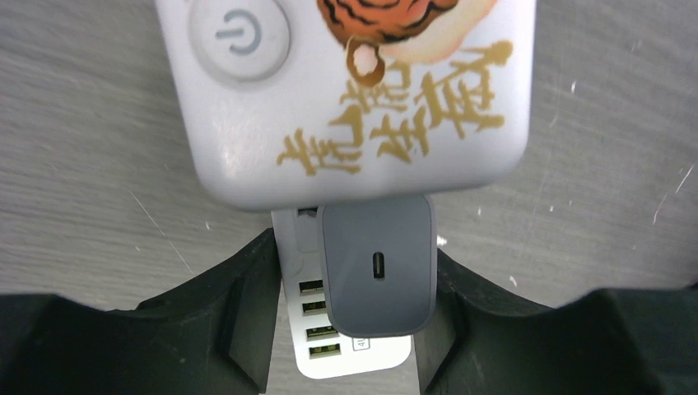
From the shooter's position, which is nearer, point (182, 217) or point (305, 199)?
point (305, 199)

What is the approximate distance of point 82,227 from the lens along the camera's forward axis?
0.151 metres

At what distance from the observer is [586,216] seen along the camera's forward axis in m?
0.204

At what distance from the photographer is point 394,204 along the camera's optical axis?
77 mm

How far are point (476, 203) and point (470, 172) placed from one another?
13.0 cm

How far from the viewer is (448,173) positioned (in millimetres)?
63

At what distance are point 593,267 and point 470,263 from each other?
3.54 inches

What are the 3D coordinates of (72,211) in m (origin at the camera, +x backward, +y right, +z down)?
(-0.147, -0.116, 0.005)

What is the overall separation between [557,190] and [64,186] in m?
0.234

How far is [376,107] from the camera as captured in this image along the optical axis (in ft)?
0.190

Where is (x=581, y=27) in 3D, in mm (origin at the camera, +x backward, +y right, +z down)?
(-154, 102, -75)

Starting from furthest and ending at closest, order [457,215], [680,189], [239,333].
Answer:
[680,189] → [457,215] → [239,333]

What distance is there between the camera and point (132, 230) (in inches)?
6.14

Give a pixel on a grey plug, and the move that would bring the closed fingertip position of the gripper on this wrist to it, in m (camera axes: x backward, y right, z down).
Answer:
(378, 268), offset (0.067, 0.009, -0.002)

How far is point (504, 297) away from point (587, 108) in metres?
0.138

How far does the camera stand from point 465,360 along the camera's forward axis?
73mm

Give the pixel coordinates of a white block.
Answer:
[346,99]

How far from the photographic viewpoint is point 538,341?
48mm

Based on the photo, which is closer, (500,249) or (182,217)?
(182,217)

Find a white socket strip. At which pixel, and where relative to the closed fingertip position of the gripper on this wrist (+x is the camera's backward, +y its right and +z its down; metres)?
(308,333), offset (0.016, -0.013, 0.032)
